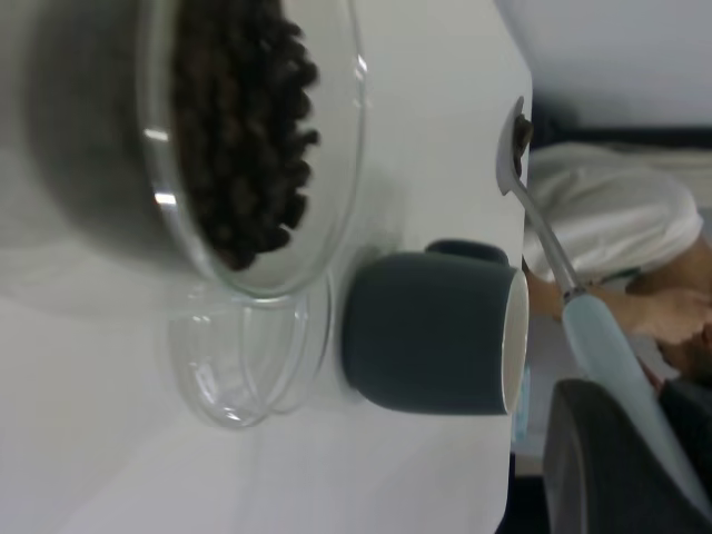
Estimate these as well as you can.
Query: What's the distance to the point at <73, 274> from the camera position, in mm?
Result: Roughly 203 millimetres from the viewpoint.
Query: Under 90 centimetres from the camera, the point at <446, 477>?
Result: Yep
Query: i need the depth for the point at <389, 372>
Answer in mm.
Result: About 359 millimetres.
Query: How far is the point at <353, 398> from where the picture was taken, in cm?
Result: Around 40.2 centimetres.
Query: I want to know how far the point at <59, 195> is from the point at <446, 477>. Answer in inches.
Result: Looks like 20.1 inches.
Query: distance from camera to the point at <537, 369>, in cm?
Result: Around 178.2 centimetres.
